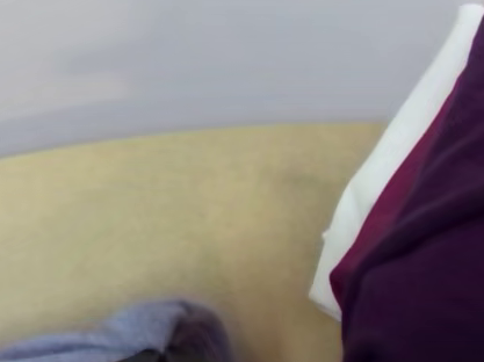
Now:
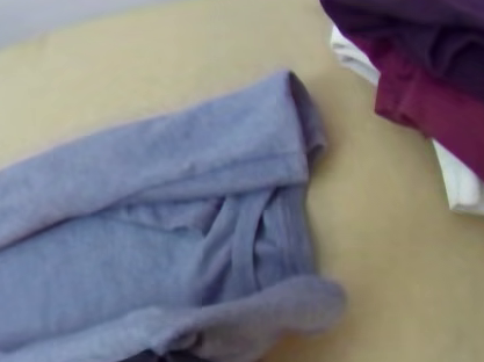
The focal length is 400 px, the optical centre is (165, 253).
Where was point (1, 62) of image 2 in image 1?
out of view
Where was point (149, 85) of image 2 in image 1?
out of view
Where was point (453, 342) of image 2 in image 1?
out of view
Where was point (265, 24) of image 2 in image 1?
[191, 216]
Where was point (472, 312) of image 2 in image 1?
out of view
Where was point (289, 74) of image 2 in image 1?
out of view
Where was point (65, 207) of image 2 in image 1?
out of view
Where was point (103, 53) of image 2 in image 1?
out of view
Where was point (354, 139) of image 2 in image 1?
out of view
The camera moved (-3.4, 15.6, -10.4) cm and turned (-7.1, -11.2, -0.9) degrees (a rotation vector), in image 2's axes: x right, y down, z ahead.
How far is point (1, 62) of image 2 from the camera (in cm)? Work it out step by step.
Match in image 1: out of view, so can't triangulate
Depth ≈ 39.5 cm
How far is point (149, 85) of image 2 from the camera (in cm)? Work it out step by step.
Match in image 1: out of view, so can't triangulate
Depth ≈ 31.6 cm
